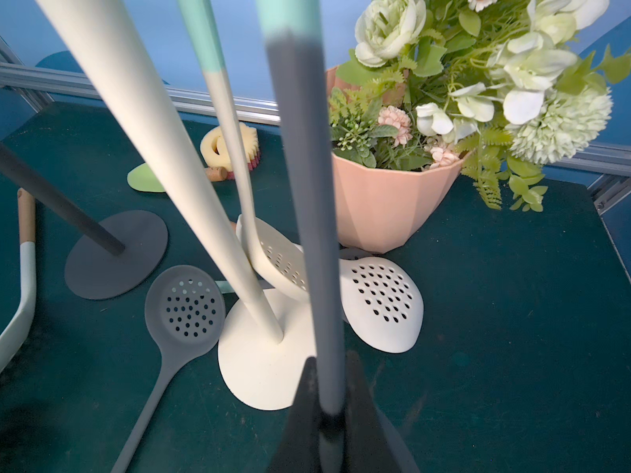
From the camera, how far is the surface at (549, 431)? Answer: around 29.0 cm
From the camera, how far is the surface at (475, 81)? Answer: around 17.8 cm
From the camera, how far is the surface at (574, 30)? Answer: around 14.8 cm
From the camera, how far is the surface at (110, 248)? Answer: around 38.8 cm
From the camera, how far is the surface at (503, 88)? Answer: around 16.5 cm
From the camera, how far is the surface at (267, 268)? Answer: around 21.1 cm
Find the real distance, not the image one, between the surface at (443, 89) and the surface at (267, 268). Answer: around 19.5 cm
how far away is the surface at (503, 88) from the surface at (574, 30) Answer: around 4.4 cm
